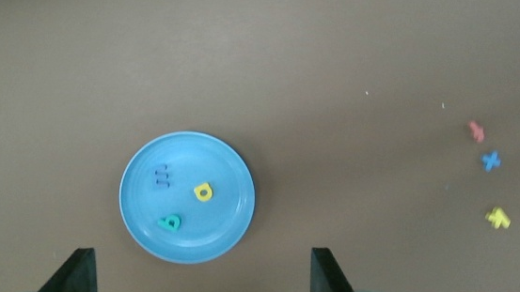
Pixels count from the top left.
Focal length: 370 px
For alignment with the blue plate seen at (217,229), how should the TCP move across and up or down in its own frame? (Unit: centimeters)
left by 0.6, down by 14.1
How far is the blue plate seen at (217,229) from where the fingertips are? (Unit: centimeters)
40.5
